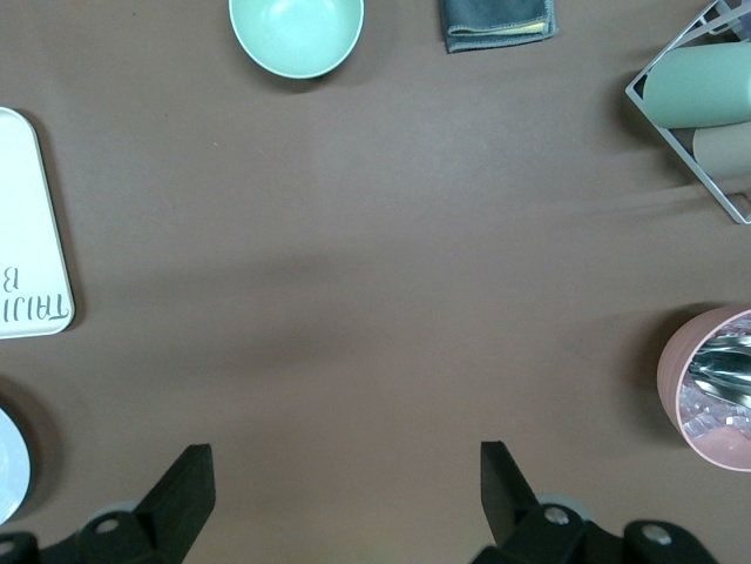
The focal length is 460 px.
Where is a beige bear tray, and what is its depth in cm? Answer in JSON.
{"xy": [29, 235], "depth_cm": 53.6}
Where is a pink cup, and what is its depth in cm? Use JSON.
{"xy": [709, 388], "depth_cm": 56.0}
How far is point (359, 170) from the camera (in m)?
0.533
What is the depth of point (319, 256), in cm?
55.1
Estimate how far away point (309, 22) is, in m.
0.500
